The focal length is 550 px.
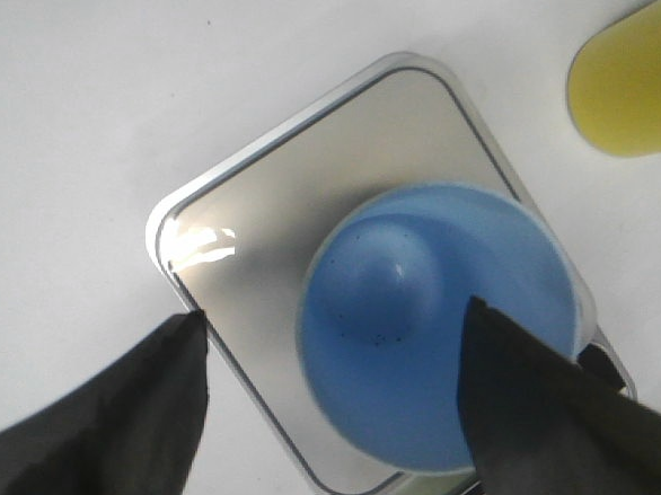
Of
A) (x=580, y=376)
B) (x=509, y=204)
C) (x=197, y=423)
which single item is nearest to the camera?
(x=580, y=376)

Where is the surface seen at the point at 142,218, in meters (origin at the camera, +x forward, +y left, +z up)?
(0.243, 0.082, 0.013)

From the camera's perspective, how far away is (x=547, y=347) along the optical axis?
0.314 feet

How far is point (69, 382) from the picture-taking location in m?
0.245

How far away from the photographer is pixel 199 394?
0.364 feet

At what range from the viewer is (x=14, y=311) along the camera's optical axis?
240 millimetres

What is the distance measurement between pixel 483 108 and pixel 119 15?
0.168m

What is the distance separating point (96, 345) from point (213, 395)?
5.5cm

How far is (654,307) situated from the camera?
275mm

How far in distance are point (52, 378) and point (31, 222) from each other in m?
0.068

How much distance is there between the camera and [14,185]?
0.236 m

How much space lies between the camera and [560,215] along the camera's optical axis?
0.266m

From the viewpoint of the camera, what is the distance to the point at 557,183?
26.5 centimetres

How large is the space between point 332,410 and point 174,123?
152mm

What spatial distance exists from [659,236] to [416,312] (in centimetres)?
14.2

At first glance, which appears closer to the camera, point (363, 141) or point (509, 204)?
point (509, 204)

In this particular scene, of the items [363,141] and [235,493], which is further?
[235,493]

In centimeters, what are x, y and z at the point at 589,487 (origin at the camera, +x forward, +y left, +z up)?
(7.2, -3.3, -3.0)

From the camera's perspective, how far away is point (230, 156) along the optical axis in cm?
22.2

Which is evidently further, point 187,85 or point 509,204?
point 187,85

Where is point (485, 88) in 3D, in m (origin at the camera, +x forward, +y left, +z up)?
(0.258, -0.073, 0.075)

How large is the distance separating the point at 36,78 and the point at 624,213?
276 millimetres

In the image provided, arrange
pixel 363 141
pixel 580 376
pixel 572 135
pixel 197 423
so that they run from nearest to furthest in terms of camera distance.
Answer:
pixel 580 376 → pixel 197 423 → pixel 363 141 → pixel 572 135
